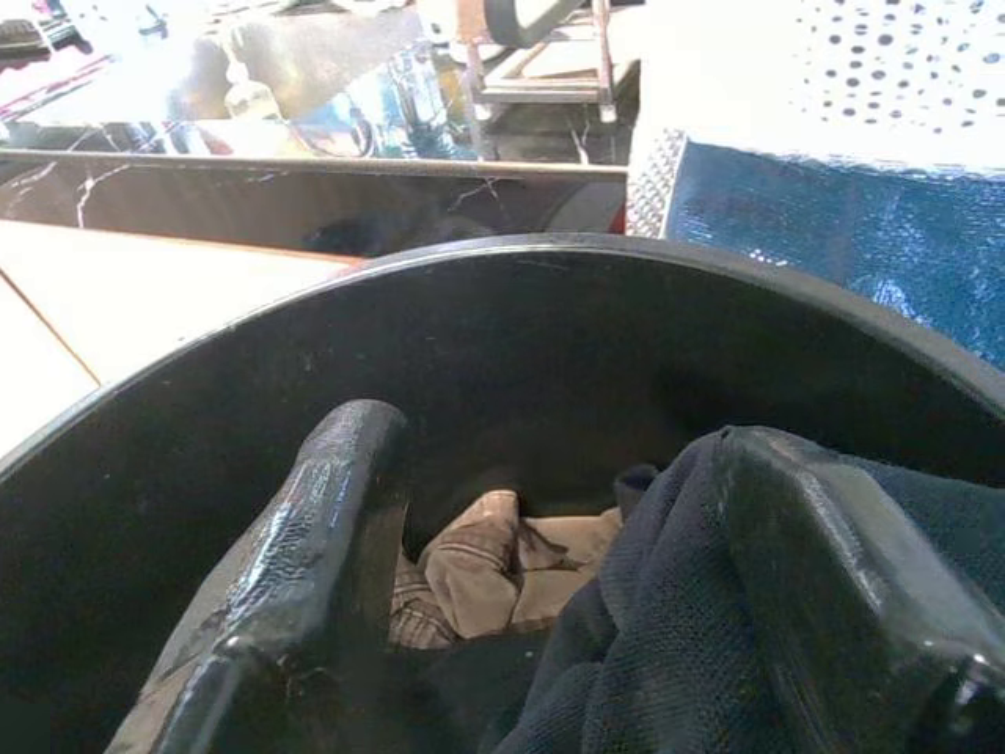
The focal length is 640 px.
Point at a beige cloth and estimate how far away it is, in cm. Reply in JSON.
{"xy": [500, 572], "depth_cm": 27.4}
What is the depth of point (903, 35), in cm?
20.4
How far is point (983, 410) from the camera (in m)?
0.133
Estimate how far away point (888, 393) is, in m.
0.156
